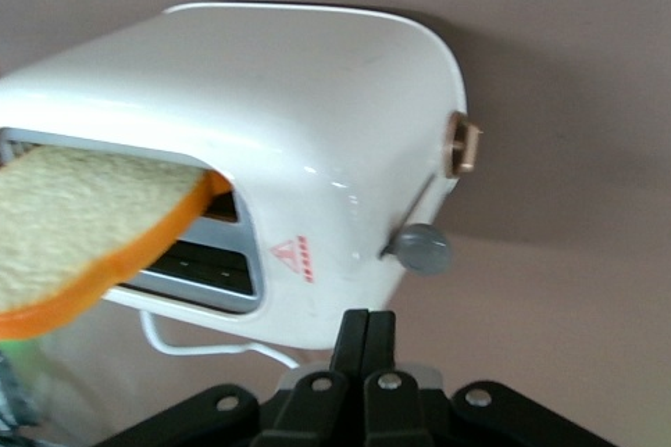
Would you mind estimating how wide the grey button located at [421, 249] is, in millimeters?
24 millimeters
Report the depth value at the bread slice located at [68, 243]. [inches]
9 inches
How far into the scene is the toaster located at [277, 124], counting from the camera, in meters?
0.21 meters
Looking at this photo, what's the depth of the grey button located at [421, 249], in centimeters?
23 centimeters
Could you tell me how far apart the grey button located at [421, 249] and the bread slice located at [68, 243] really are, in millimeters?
145 millimeters
